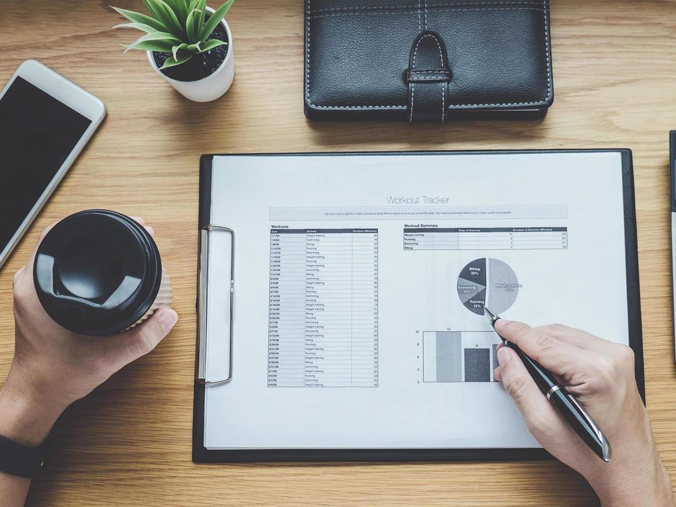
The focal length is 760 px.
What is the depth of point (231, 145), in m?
0.552
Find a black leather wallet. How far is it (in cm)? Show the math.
Position in the image: (427, 50)
Edges: (305, 52), (548, 48)
Size in pixels = √((548 - 305)² + (52 - 48)²) = 243 px
Real size ≈ 17.1 cm
Distance = focal length × real size / size in pixels = 760 × 17.1 / 243 = 53.5 cm
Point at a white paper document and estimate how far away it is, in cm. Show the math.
Position in the image: (398, 290)
Edges: (206, 348), (624, 223)
Size in pixels = √((624 - 206)² + (348 - 223)²) = 436 px
Real size ≈ 30.7 cm
Distance = focal length × real size / size in pixels = 760 × 30.7 / 436 = 53.5 cm
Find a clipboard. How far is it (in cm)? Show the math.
Position in the image: (385, 454)
Edges: (196, 377), (636, 273)
Size in pixels = √((636 - 196)² + (377 - 273)²) = 452 px
Real size ≈ 31.3 cm
Distance = focal length × real size / size in pixels = 760 × 31.3 / 452 = 52.6 cm
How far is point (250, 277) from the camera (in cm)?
53.7
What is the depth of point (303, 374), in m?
0.530
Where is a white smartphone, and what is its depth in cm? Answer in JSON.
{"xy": [8, 168], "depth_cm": 54.0}
